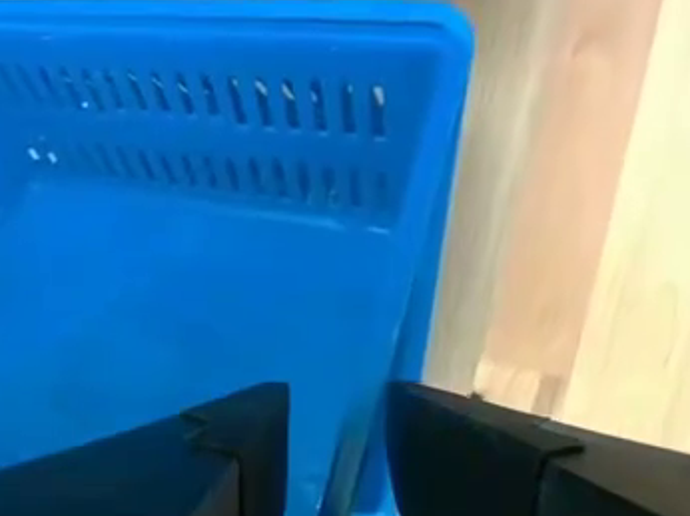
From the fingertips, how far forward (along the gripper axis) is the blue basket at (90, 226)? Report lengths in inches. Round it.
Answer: 6
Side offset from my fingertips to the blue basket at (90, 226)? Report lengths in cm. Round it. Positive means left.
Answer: 9
